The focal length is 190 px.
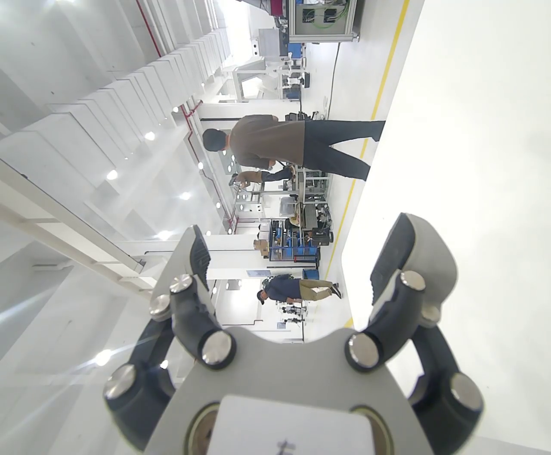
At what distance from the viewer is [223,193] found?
647.6 cm

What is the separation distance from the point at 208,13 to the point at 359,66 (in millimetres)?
4723

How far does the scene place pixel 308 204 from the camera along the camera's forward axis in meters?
4.864

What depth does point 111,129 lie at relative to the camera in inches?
100.98

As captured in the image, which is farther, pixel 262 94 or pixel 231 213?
pixel 231 213

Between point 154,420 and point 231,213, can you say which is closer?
point 154,420

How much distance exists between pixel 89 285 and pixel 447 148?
532.1cm

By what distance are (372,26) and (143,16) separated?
4262 millimetres

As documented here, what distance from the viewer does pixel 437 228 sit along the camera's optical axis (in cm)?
33.7

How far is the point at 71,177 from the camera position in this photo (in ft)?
7.271

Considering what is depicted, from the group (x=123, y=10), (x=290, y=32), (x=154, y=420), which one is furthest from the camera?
(x=123, y=10)

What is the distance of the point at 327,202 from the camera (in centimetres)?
481.3

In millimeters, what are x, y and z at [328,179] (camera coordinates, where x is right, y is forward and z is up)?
(822, 4324, 760)

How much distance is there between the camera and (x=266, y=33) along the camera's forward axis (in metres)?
5.162

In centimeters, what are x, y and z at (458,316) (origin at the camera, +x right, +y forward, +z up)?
(25.6, 29.4, -15.9)

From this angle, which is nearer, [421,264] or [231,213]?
[421,264]

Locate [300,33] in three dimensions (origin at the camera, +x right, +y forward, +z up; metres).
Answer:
(0.111, 2.486, 2.322)

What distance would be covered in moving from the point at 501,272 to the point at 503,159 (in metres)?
0.136

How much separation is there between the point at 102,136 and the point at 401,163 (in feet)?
11.446

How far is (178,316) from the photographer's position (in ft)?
0.231

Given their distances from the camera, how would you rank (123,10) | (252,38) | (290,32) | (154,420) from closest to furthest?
(154,420) → (290,32) → (123,10) → (252,38)

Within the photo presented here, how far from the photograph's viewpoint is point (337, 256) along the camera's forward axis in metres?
3.914

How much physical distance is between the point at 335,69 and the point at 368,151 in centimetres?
227.4
